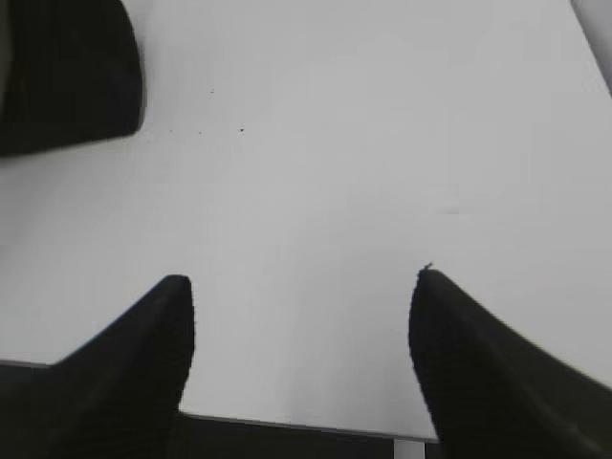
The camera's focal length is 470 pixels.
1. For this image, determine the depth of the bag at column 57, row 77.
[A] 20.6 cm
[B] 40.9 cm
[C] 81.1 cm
[B]
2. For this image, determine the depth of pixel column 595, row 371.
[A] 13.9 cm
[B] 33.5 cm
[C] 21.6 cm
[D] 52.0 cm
[B]
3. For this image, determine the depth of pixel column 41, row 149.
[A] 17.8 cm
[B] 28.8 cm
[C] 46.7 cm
[C]
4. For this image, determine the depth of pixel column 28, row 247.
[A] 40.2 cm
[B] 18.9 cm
[A]
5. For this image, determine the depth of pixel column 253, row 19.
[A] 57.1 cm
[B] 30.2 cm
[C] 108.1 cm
[A]
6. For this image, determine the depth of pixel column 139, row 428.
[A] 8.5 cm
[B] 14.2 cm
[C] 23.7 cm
[A]
